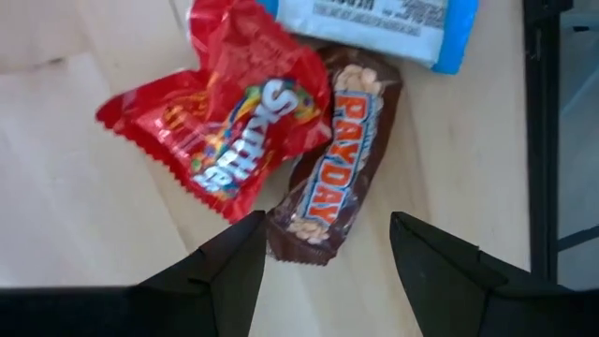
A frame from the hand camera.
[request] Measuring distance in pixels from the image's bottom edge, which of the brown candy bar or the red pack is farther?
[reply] the red pack
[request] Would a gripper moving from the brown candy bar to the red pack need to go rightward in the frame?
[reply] no
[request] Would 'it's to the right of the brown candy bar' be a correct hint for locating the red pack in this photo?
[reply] no
